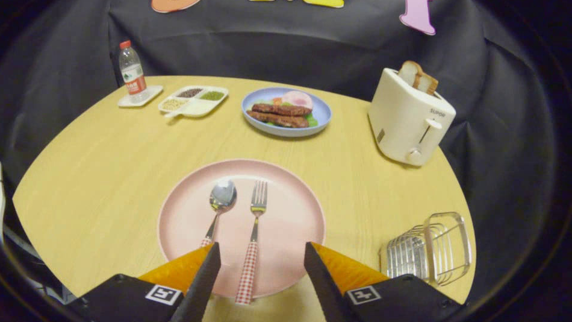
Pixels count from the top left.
Straight-line distance, the round wooden table located at (x=107, y=168) to the pink plate located at (x=294, y=222) in mm? Roughly is fine. Answer: ~326 mm.
Distance from camera to the pink plate located at (x=294, y=222): does it exceed 100 mm? Reply YES or NO. Answer: YES.
Can you tell how far the round wooden table located at (x=107, y=168) is from the camera in mm? Roughly is fine. Answer: ~227 mm.
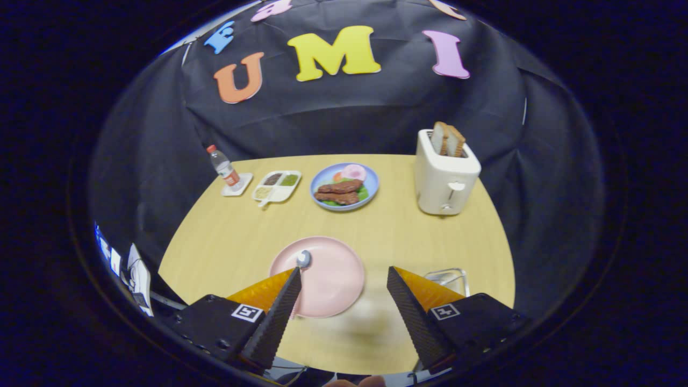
Straight-line distance, the spot at (x=325, y=208) to the spot at (x=254, y=243) in mm? Roughly is fine. Answer: ~223 mm.
Distance from camera to the spot at (x=473, y=288): does it exceed 130 mm? Reply YES or NO. Answer: YES.
Can you tell how far the pink plate located at (x=328, y=282) is from the camera in mm? Roughly is fine. Answer: ~300 mm.
